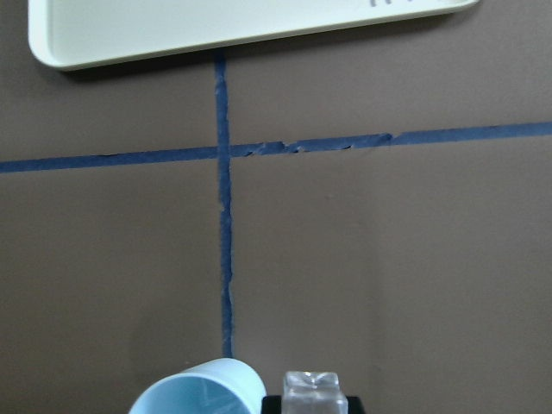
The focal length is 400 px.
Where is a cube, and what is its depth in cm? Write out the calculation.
Location: (311, 389)
Edges: (283, 392), (342, 392)
Size in the image = 342 - 283 = 59 px
True size: about 2.2 cm
Distance from the camera = focal length * true size / size in the image = 400 * 2.2 / 59 = 14.9 cm
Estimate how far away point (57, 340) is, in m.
0.31
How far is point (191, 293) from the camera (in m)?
0.30
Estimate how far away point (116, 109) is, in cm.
33.2
